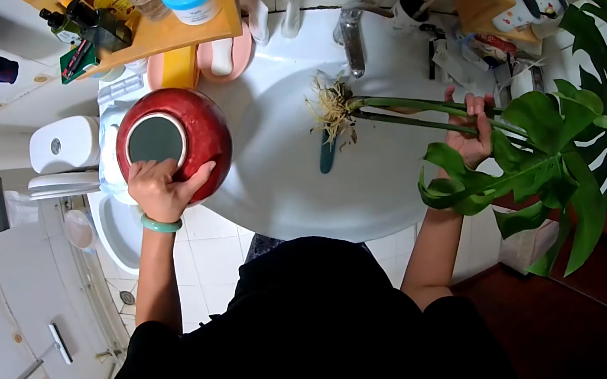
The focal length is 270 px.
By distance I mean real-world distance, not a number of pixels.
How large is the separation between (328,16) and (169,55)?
36.7 centimetres

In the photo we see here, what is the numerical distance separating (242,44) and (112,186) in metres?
0.414

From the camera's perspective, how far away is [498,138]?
227 mm

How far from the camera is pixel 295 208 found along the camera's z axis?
23.39 inches

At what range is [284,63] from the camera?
1.698 feet

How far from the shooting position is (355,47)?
455 mm

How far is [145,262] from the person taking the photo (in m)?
0.345

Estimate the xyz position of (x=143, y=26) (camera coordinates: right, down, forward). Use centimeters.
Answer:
(-25.4, -25.7, 31.1)

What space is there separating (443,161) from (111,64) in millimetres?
532

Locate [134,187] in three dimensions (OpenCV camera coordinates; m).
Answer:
(-0.234, 0.003, 0.319)

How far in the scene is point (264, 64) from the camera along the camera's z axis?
1.683ft

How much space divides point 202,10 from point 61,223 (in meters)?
1.520

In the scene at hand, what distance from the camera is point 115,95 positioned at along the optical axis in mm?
483

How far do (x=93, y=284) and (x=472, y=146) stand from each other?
6.374ft

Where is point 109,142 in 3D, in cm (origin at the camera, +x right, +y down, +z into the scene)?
(-41.4, -9.1, 45.4)

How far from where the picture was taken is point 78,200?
1336 mm

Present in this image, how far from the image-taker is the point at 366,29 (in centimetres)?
52.3

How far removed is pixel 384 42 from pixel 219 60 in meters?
0.379
